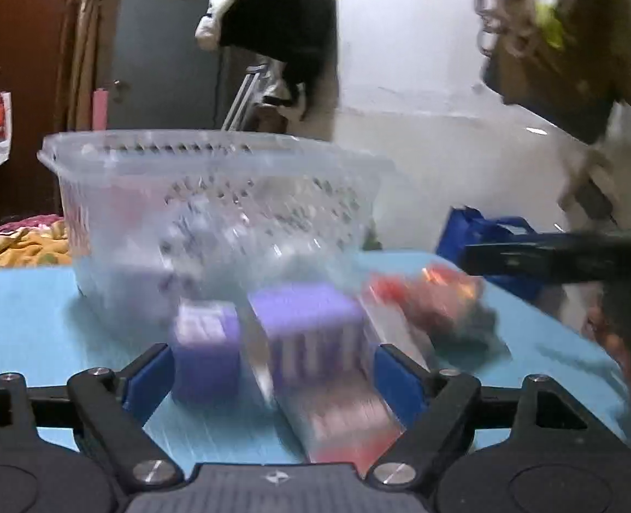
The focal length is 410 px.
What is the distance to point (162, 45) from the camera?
2324 mm

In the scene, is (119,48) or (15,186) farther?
(119,48)

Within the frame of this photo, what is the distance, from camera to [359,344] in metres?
0.20

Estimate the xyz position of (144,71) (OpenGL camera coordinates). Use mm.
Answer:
(-1108, 1239, -2334)

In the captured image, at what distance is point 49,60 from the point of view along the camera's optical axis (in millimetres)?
1749

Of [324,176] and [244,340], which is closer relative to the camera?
[244,340]

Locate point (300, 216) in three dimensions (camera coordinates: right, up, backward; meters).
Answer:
(-0.011, 0.030, -0.306)

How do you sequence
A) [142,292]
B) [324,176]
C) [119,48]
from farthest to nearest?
[119,48] → [324,176] → [142,292]

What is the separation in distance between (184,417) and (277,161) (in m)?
0.16

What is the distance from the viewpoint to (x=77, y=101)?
2181 mm

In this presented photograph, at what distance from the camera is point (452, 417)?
0.274 ft

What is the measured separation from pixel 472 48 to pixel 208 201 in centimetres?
92.7

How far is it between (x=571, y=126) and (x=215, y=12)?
1.12 meters

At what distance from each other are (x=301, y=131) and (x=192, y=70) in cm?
139.7

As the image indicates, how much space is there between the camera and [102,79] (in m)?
2.27

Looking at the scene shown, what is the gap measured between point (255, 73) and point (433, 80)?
1114mm

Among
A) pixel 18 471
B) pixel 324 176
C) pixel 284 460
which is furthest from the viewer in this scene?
pixel 324 176

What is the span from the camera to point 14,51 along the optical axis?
1.61m

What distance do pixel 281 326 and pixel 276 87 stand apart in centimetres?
146.4

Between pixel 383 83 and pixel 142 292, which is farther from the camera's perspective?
pixel 383 83

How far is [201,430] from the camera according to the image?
0.20 metres

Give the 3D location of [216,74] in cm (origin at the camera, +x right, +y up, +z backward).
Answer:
(-67.8, 129.1, -261.3)

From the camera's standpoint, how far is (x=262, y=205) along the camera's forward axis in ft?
0.90
